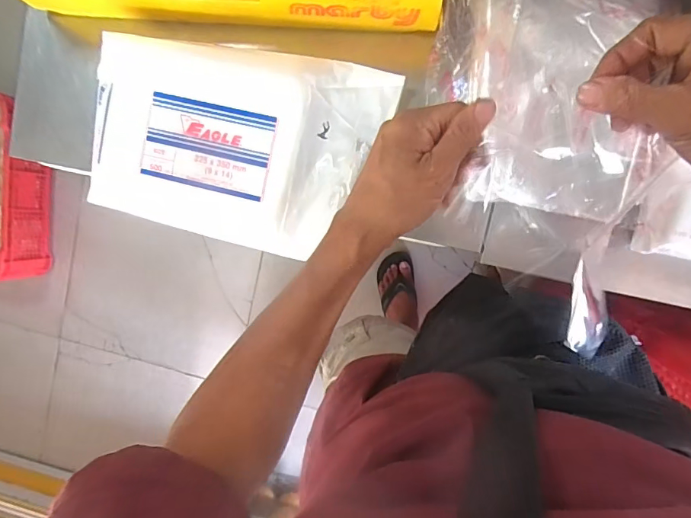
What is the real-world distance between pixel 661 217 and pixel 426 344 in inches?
10.10

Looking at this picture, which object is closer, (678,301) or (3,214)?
(678,301)

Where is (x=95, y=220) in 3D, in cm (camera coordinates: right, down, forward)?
(-72.9, -11.3, 126.3)

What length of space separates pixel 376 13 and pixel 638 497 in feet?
1.480

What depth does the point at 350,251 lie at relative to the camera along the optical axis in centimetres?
30.0

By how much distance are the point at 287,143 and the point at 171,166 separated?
14.0 centimetres

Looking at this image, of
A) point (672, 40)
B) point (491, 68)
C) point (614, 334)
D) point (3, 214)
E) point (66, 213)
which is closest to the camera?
point (672, 40)

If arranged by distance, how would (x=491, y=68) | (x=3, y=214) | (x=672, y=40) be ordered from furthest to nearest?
(x=3, y=214) → (x=491, y=68) → (x=672, y=40)

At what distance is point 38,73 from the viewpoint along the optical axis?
0.524 metres

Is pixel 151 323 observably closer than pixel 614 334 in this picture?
No

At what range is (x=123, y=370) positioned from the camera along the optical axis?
1304mm

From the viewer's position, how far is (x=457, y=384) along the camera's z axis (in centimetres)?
33.8

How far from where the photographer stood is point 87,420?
1.330 metres

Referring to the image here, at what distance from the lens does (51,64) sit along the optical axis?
20.65 inches

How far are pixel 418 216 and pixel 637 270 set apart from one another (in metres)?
0.333

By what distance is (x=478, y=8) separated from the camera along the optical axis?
18.05 inches

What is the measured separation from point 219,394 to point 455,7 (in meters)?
0.412

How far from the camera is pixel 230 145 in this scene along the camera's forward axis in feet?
1.596

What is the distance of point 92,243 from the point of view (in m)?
1.282

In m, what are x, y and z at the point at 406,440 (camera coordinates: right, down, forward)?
(0.040, 0.120, 0.286)

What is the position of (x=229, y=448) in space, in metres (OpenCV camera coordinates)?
(-0.077, 0.125, 0.288)

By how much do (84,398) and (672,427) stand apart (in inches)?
58.77

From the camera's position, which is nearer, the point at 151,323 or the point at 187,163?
the point at 187,163
